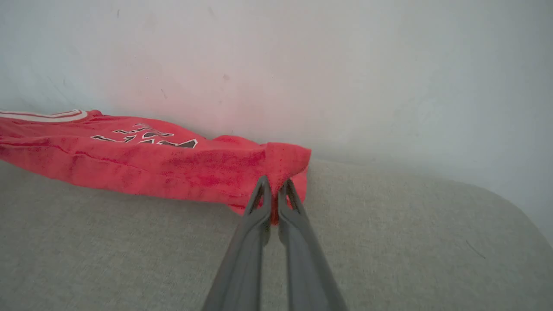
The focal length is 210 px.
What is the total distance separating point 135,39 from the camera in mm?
306

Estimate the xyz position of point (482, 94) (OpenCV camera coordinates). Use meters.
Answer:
(0.271, -0.079, 0.266)

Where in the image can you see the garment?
(172, 161)

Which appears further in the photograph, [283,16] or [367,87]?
[367,87]

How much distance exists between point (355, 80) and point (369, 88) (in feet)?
0.078

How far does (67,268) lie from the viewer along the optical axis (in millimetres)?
173

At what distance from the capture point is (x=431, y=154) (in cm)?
35.1

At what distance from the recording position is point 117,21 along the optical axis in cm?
29.1

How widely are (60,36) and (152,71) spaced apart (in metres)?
0.161

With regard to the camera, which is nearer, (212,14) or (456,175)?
(212,14)

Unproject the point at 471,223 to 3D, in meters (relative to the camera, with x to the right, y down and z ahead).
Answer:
(0.236, 0.083, 0.248)

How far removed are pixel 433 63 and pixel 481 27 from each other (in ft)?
0.178

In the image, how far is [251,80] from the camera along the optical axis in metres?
0.318

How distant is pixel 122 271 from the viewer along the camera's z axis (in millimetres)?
176

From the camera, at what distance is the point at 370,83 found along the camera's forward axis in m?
0.287

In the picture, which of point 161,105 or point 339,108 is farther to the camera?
point 161,105

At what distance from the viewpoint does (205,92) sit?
34.8cm

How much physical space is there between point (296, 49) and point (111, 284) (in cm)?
30.9
